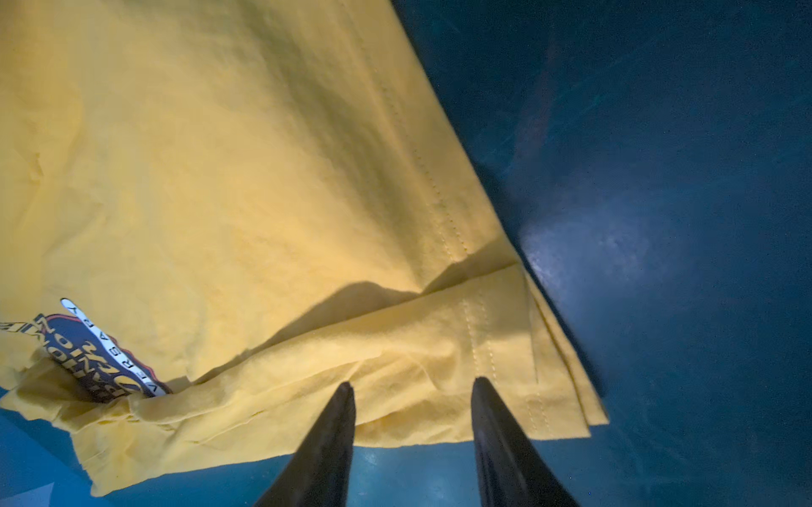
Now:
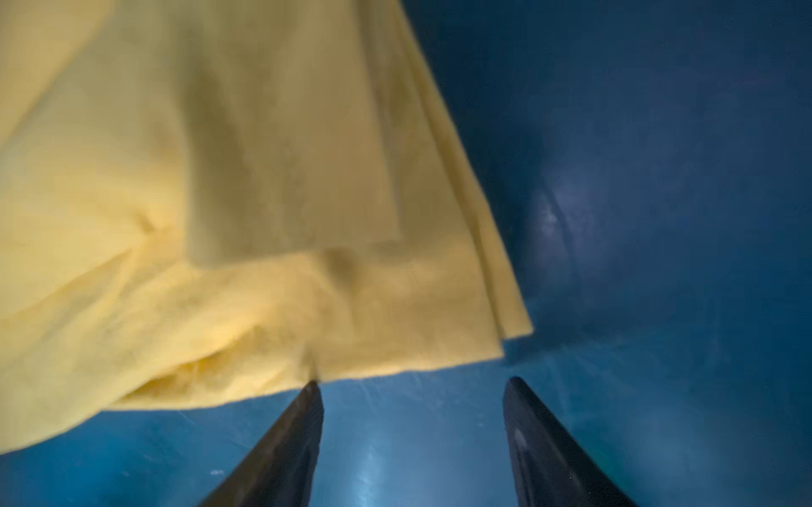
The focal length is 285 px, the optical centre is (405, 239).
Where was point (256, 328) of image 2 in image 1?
[426, 402]
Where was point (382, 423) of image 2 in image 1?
hidden
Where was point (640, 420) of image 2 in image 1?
[705, 488]
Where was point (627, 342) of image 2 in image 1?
[682, 431]
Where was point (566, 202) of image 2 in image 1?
[625, 350]
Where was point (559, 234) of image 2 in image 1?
[623, 365]
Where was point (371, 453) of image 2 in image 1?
hidden
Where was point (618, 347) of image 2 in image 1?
[676, 434]
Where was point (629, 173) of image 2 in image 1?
[663, 339]
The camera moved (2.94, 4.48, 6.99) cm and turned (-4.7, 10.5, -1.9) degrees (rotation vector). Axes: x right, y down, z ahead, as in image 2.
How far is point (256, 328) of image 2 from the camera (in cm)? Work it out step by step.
In image 1: (426, 402)
Lens distortion: small, but non-square pixels can throw off triangulation
Estimated depth: about 9.2 cm
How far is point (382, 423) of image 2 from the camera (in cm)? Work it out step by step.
In image 1: hidden, so can't triangulate
Estimated depth: about 12.6 cm
